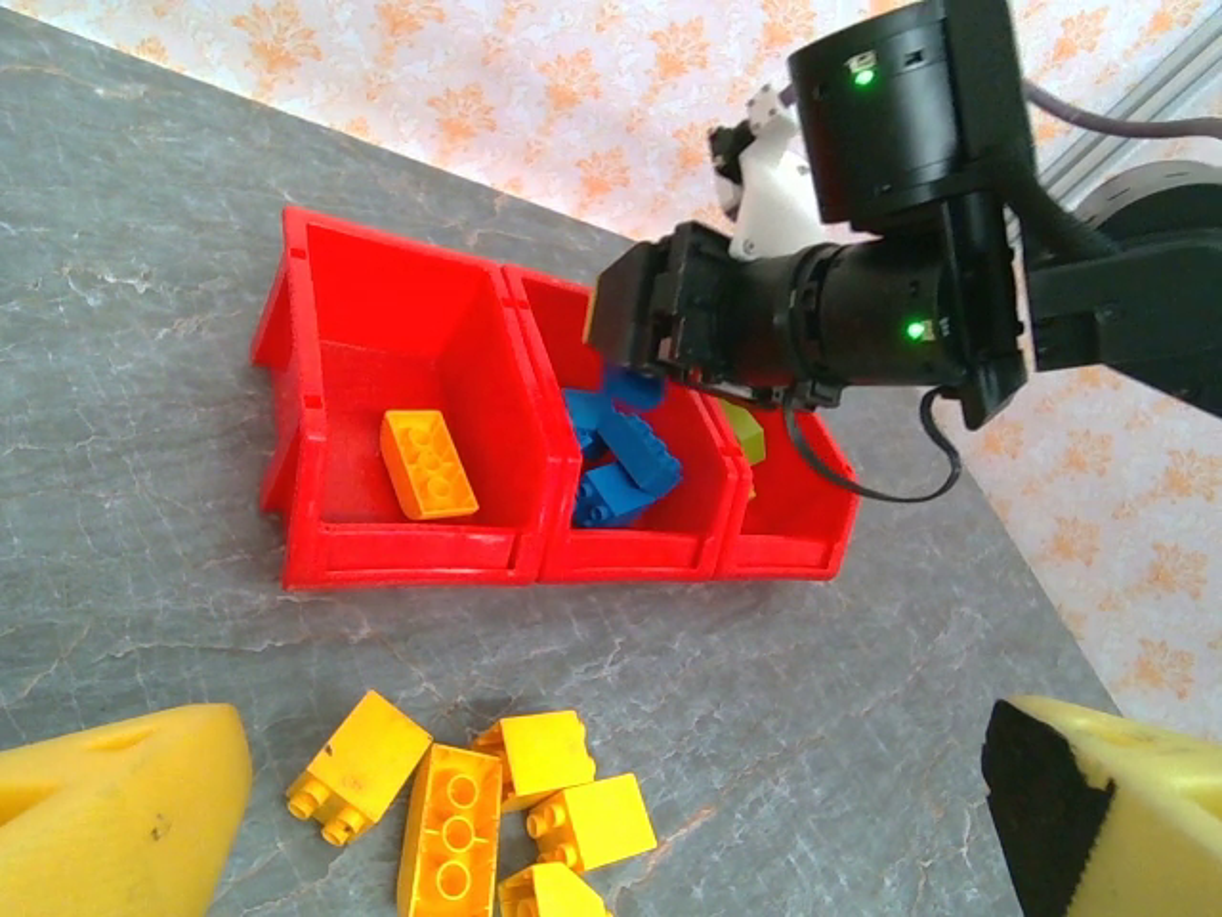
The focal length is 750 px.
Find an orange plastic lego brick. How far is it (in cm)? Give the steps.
Location: (422, 459)
Edges: (389, 477), (458, 452)
Size in pixels = sqrt((458 - 389)^2 + (477 - 452)^2) = 73 px
Actual size: about 3.7 cm
Depth = focal length * actual size / size in pixels = 750 * 3.7 / 73 = 38.0 cm
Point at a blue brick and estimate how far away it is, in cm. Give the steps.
Location: (638, 449)
Edges: (609, 413), (669, 490)
Size in pixels = sqrt((669 - 609)^2 + (490 - 413)^2) = 98 px
Actual size: about 5.9 cm
Depth = focal length * actual size / size in pixels = 750 * 5.9 / 98 = 45.2 cm
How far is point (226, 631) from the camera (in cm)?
30.7
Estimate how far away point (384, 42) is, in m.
0.553
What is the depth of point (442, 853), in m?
0.282
